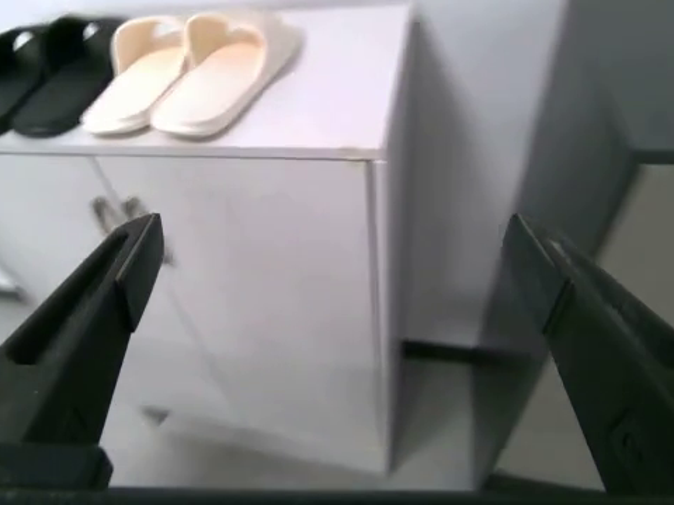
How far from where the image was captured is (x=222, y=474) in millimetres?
973

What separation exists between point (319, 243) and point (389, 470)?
658 mm

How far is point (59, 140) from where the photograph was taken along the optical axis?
1.531 ft

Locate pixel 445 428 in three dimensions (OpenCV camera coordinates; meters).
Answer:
(0.234, 0.380, 1.008)

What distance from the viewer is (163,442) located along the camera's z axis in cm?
101.1

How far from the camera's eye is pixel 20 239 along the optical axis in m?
0.647

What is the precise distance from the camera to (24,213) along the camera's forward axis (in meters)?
0.588

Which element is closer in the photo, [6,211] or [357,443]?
[6,211]

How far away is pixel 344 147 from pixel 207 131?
13.0cm

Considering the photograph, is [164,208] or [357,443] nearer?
[164,208]

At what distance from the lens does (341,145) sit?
41.7 cm

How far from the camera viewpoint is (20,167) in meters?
0.508

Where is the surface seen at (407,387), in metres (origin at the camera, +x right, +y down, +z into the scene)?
(0.159, 0.306, 1.050)

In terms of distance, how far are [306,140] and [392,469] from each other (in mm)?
795

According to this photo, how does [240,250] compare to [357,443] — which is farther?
[357,443]

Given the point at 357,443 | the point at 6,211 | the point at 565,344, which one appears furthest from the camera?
the point at 357,443

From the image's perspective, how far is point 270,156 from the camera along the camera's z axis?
43.8 cm

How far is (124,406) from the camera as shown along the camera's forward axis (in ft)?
3.440

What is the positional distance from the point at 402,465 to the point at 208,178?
775mm

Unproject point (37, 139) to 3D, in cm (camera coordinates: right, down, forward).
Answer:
(-32.5, -12.3, 47.5)

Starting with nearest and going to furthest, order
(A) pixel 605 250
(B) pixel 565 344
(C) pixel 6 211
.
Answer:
1. (B) pixel 565 344
2. (A) pixel 605 250
3. (C) pixel 6 211

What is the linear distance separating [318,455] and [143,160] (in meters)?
0.764

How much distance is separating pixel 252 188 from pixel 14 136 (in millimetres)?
273
